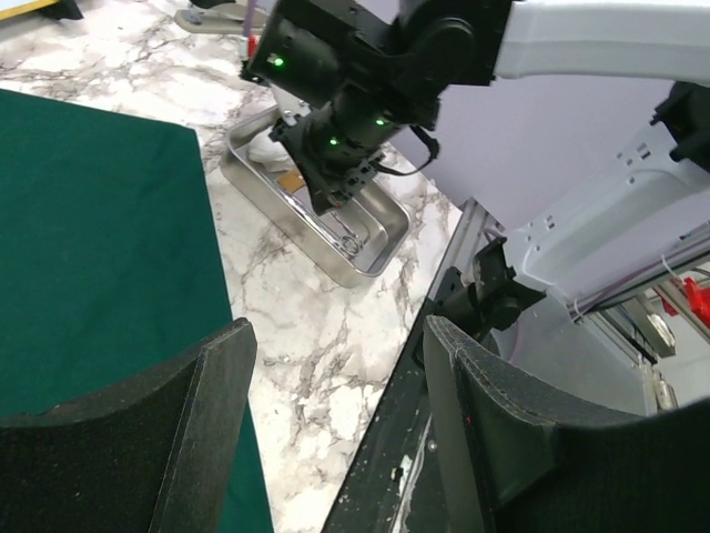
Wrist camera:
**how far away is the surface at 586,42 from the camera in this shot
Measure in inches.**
Roughly 11.1 in from the viewpoint.

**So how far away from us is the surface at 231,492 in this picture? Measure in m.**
Roughly 0.342 m from the viewpoint.

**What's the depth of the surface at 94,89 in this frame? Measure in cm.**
That's 46.0 cm.

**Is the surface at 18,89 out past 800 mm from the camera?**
no

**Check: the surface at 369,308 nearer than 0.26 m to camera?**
no

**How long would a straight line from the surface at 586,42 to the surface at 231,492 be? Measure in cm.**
Roughly 41.4 cm.

